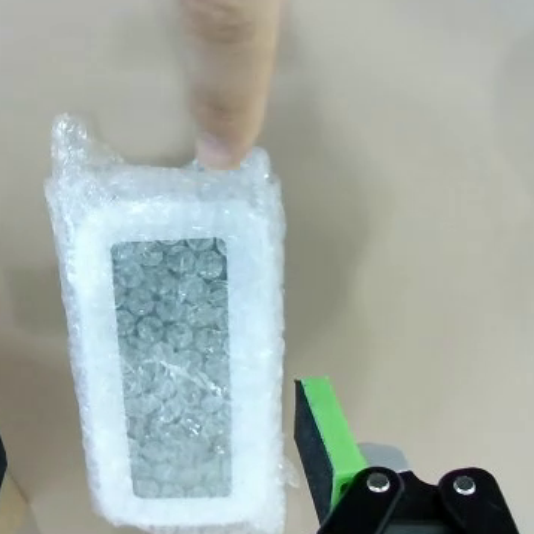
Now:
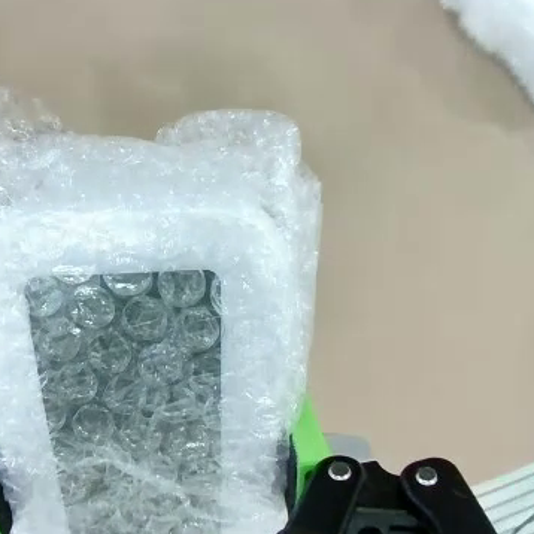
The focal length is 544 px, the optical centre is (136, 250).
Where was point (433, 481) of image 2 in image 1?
on the gripper
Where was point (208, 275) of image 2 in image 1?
moved
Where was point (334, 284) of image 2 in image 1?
hidden
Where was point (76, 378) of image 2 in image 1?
moved
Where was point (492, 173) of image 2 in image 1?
out of view
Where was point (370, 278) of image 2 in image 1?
hidden
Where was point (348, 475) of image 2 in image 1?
on the gripper
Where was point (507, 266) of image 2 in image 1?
out of view
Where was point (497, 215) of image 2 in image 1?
out of view
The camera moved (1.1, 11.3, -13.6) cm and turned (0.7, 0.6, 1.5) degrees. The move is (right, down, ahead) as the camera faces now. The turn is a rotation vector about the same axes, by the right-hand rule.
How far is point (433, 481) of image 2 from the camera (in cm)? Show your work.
In image 1: it moves with the camera, so can't triangulate
Depth by eye ≈ 8.9 cm
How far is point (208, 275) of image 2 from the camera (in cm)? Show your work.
In image 1: it moved, so can't triangulate
Depth by eye ≈ 10.1 cm
